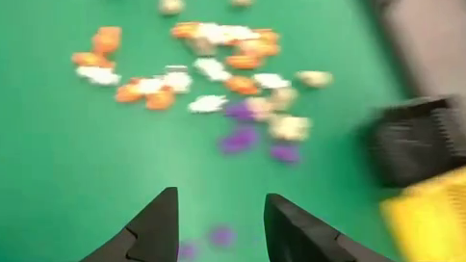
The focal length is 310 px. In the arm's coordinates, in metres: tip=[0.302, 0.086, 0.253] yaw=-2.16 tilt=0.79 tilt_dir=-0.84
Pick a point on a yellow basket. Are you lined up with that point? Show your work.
Yellow basket: at (443, 216)
Going straight down, the gripper lands at: (148, 257)
Error right in the image ≈ 0.381 m
Error up in the image ≈ 0.056 m
Image right, in the arm's axes = (cos(yaw), sin(yaw)) = (cos(-2.16), sin(-2.16)) = (-0.556, -0.831)
Image up, in the arm's axes = (-sin(yaw), cos(yaw)) = (0.831, -0.556)
Move = error right × image right + error up × image up = 0.381 × (-0.556, -0.831) + 0.056 × (0.831, -0.556) = (-0.165, -0.348) m
Target = tip + move = (0.302, 0.086) + (-0.165, -0.348) = (0.137, -0.262) m
Distance to move = √((-0.165)² + (-0.348)²) = 0.385 m
Lined up (within 0.02 m)? 0.385 ≥ 0.02, so no
